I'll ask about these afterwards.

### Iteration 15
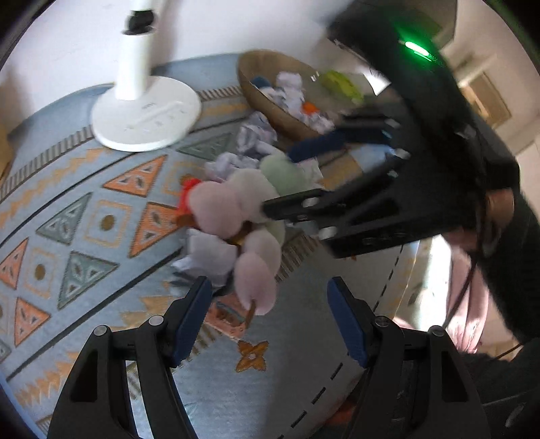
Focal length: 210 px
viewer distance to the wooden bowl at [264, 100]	23.2 cm
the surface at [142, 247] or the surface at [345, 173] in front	the surface at [142, 247]
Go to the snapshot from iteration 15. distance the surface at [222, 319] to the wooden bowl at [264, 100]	25.3 cm
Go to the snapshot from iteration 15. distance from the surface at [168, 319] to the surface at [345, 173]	35.6 cm

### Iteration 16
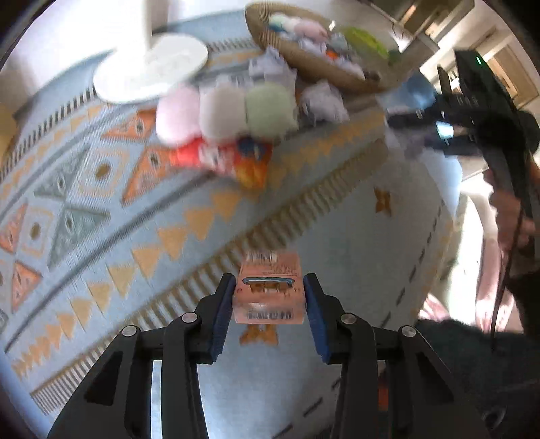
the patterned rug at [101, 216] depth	12.3 cm
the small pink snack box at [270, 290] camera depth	10.2 cm
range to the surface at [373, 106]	27.6 cm

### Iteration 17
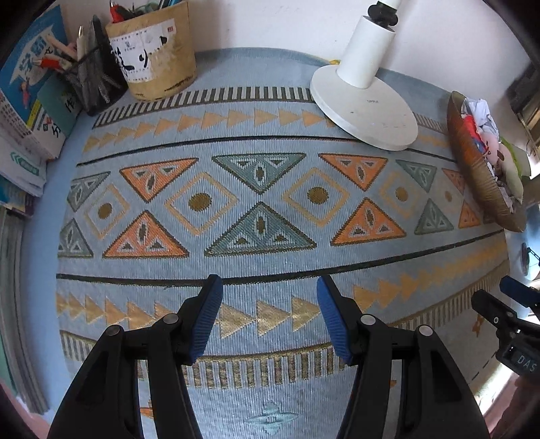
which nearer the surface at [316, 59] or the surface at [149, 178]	the surface at [149, 178]
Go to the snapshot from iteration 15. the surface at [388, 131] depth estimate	10.3 cm
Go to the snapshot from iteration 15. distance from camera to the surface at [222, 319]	16.3 cm
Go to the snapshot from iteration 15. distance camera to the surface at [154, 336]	6.2 cm
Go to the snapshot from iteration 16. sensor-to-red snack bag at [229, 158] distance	16.1 cm
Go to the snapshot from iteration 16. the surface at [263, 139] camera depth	17.2 cm
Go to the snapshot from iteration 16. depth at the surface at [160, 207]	14.1 cm
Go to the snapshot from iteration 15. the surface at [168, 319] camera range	7.4 cm
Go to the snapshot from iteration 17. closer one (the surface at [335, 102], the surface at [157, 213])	the surface at [157, 213]
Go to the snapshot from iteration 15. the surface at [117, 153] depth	17.7 cm
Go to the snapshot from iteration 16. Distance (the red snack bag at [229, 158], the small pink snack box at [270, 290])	11.1 cm
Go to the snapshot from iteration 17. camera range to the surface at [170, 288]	13.5 cm
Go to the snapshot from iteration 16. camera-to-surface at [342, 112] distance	20.7 cm
